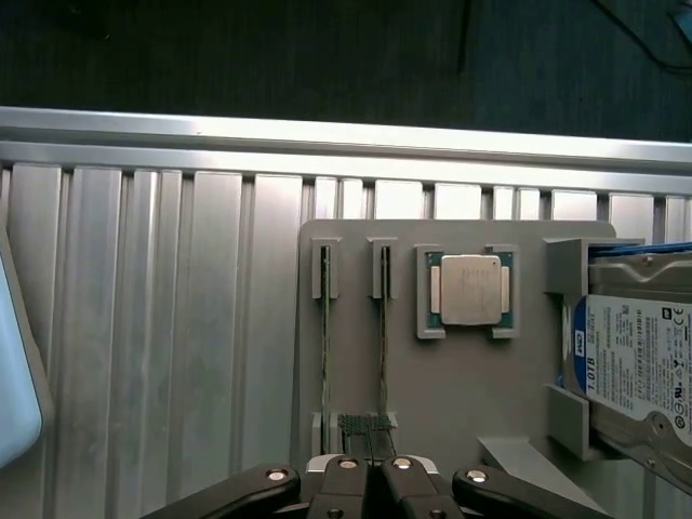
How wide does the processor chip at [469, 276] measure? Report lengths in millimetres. It measures about 38 mm.
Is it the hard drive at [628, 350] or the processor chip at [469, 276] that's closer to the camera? It looks like the hard drive is nearer.
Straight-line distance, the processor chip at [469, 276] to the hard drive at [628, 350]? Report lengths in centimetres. Just about 9 cm.
